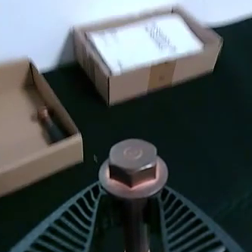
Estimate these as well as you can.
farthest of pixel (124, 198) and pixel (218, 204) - pixel (218, 204)
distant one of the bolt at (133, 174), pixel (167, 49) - pixel (167, 49)
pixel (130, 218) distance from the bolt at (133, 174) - 2.0 cm
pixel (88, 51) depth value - 46.7 cm
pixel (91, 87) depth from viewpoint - 47.4 cm
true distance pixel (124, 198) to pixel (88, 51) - 37.9 cm
